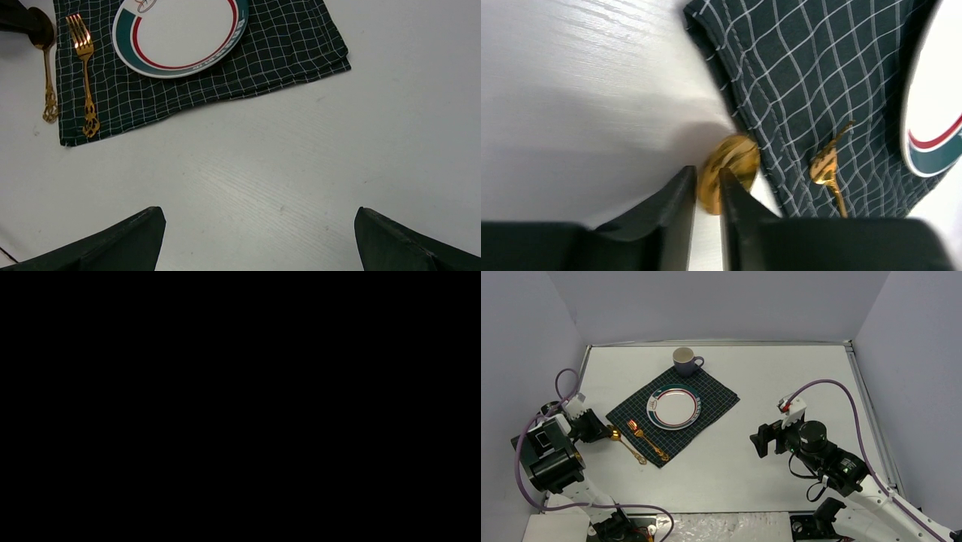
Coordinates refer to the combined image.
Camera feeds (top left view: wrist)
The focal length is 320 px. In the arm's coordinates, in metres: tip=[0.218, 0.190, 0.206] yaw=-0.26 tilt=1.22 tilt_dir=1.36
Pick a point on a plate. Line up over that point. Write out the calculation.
Plate: pixel (180, 18)
Going straight down, the gripper lands at: (285, 257)
Error right in the picture ~ -0.145 m
Error up in the picture ~ 0.340 m
Picture right, in the arm's axes = (cos(yaw), sin(yaw)) = (cos(-0.26), sin(-0.26)) = (0.966, -0.257)
Picture up, in the arm's axes = (-sin(yaw), cos(yaw)) = (0.257, 0.966)
Move = error right * picture right + error up * picture up = -0.145 * (0.966, -0.257) + 0.340 * (0.257, 0.966) = (-0.053, 0.366) m
Target = tip + move = (0.218, 0.190) + (-0.053, 0.366) = (0.165, 0.556) m
Distance to move = sqrt((-0.053)**2 + 0.366**2) = 0.370 m
Lined up before moving (within 0.02 m)? 0.370 >= 0.02, so no
